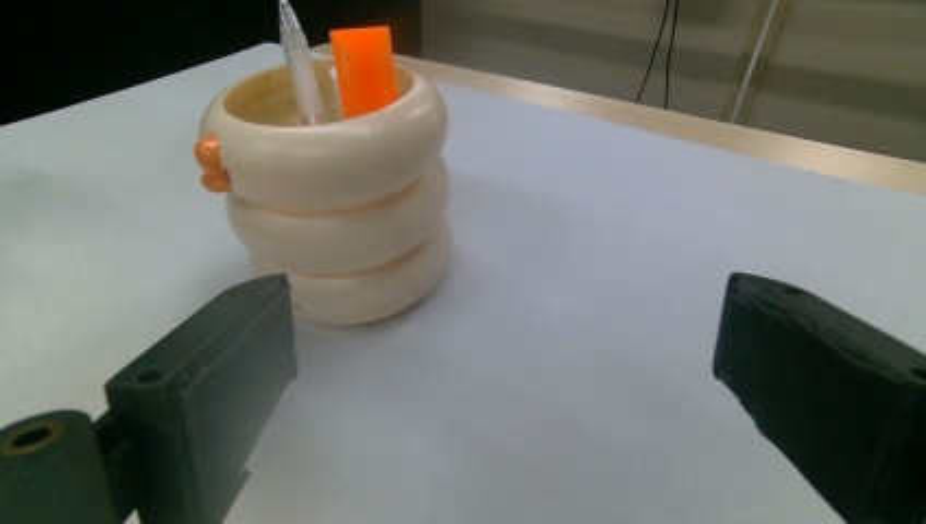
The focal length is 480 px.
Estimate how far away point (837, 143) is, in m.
1.256
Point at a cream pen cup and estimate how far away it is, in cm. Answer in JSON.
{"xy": [335, 186], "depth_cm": 17.2}
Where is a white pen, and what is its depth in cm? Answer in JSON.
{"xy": [293, 42], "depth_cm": 21.1}
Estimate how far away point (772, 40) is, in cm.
120.2
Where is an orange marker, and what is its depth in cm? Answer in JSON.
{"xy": [367, 81], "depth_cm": 19.1}
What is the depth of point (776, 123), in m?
1.303
